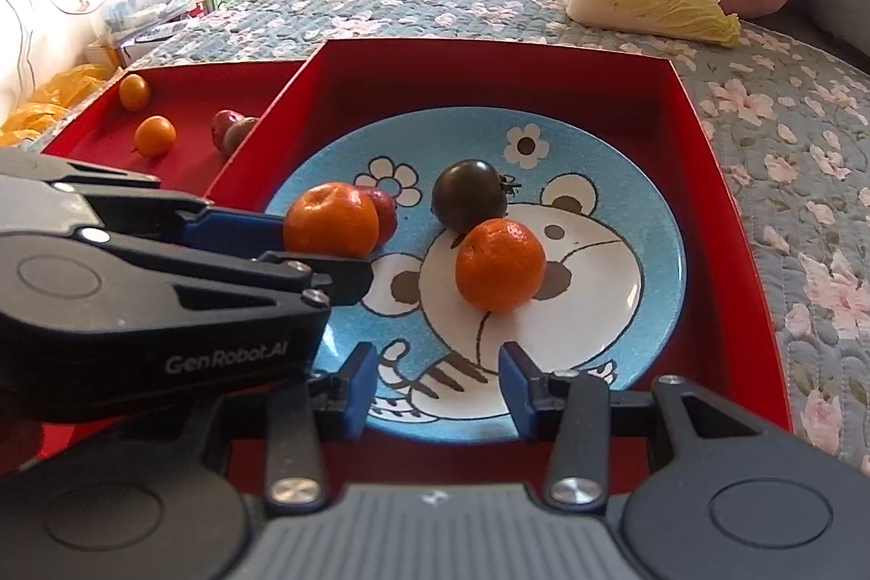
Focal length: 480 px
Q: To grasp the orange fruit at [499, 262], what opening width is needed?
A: roughly 3.9 centimeters
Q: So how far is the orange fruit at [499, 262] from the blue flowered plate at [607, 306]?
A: Looks like 5.8 centimeters.
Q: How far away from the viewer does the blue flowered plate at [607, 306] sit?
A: The camera is 20.8 centimeters from the blue flowered plate at [607, 306].
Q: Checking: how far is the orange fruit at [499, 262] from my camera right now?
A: Looks like 19.6 centimeters.
